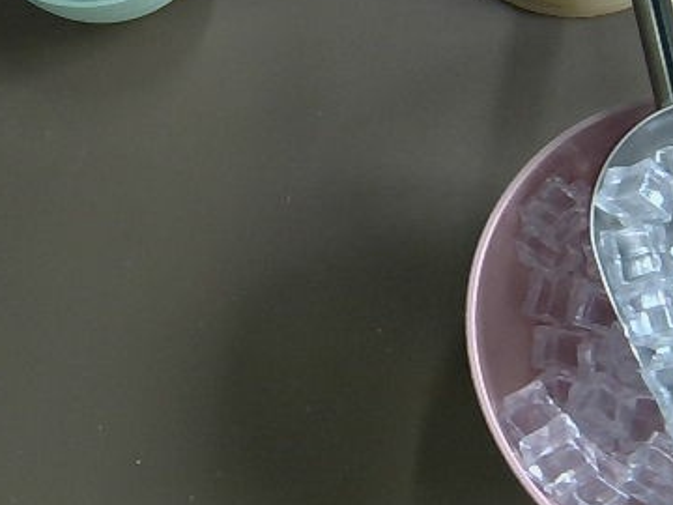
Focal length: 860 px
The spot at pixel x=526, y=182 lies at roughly 14.1 inches from the camera.
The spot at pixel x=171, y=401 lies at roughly 17.0 inches from the camera.
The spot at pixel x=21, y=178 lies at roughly 18.1 inches from the camera.
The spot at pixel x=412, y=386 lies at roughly 16.9 inches from the camera.
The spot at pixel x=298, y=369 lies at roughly 17.1 inches from the camera.
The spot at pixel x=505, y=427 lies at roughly 14.4 inches from the camera.
